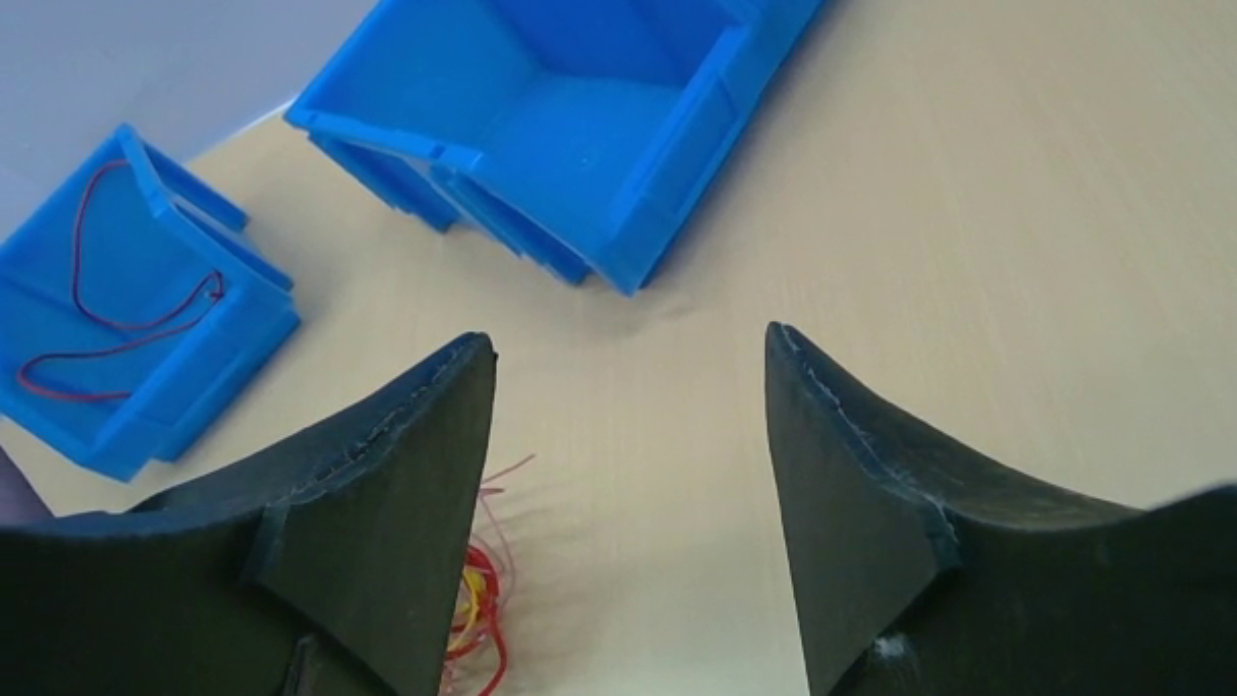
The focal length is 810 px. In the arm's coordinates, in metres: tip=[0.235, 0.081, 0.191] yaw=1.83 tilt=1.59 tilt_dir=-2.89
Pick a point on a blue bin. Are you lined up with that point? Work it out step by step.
Blue bin: pixel (554, 82)
Going straight down, the gripper lands at: (911, 609)
Offset right in the picture ≈ -0.163 m
Offset up in the picture ≈ 0.365 m
Picture right, in the arm's axes = (cos(yaw), sin(yaw)) = (cos(1.83), sin(1.83)) = (-0.256, 0.967)
Picture up, in the arm's axes = (-sin(yaw), cos(yaw)) = (-0.967, -0.256)
Move = offset right × picture right + offset up × picture up = -0.163 × (-0.256, 0.967) + 0.365 × (-0.967, -0.256) = (-0.311, -0.251) m
Target = tip + move = (0.235, 0.081) + (-0.311, -0.251) = (-0.076, -0.170) m
Length of the move = √((-0.311)² + (-0.251)²) = 0.400 m
Lined up (within 0.02 m)? 0.400 ≥ 0.02, so no
